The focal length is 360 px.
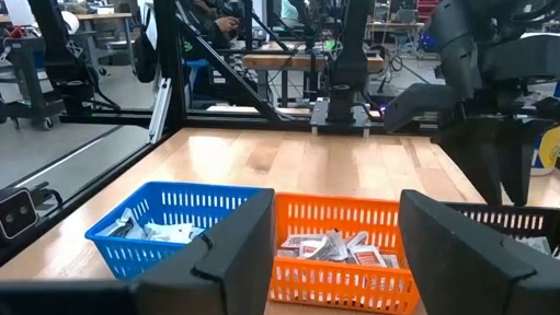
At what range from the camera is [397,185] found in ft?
1.757

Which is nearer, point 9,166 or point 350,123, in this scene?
point 350,123

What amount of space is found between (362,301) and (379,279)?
0.094ft

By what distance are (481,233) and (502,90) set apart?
0.944ft

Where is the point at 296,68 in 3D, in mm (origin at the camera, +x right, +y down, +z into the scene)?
(78, -416, 1651)

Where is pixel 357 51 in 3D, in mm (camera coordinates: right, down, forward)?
(149, -202, 669)

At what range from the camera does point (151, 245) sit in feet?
1.042

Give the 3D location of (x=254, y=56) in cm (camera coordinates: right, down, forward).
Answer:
(-11.7, -47.8, 167.8)

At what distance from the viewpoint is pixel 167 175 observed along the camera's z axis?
58.9 cm

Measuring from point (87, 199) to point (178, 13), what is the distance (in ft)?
1.349

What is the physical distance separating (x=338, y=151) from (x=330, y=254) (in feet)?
1.168

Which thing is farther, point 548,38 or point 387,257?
point 387,257

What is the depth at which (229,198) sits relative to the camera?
1.344 ft

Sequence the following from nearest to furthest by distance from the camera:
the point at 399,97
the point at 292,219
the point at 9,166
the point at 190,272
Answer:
the point at 190,272 → the point at 399,97 → the point at 292,219 → the point at 9,166

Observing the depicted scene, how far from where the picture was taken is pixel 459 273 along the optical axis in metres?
0.071

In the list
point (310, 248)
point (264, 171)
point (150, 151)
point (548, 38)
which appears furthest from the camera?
point (150, 151)

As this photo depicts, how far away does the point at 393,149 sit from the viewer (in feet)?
2.205

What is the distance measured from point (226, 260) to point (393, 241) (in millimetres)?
351

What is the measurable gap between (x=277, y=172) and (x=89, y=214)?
10.92 inches

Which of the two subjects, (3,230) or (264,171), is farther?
(264,171)

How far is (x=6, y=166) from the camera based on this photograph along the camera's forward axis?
7.033 feet

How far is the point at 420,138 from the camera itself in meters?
0.719

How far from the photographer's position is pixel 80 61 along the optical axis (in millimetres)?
802
